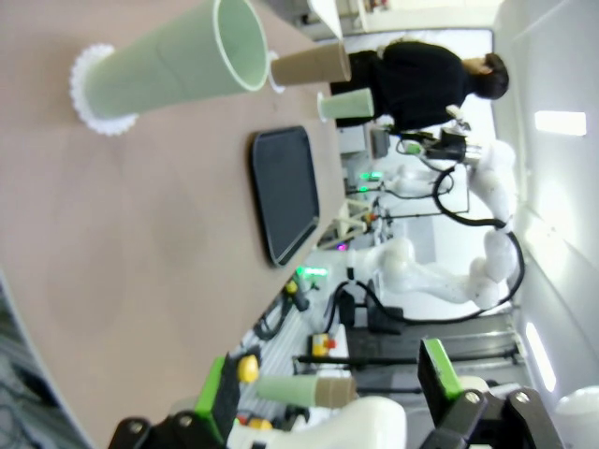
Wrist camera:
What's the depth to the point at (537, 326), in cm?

Approx. 305.2 centimeters

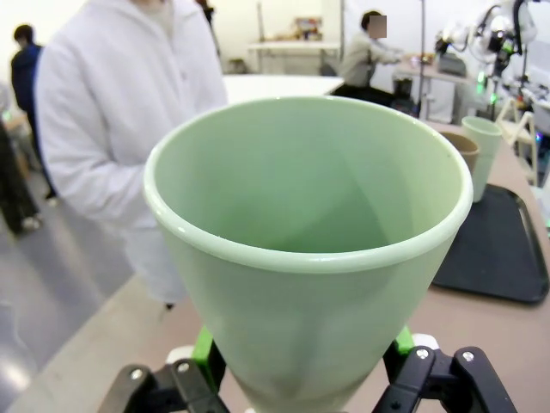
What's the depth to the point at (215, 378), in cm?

Approx. 10.4 centimeters

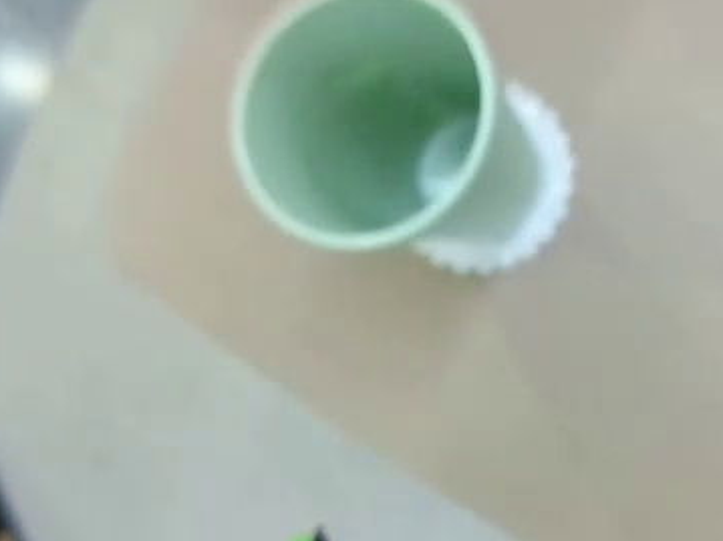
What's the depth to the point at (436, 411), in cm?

Approx. 35.5 centimeters

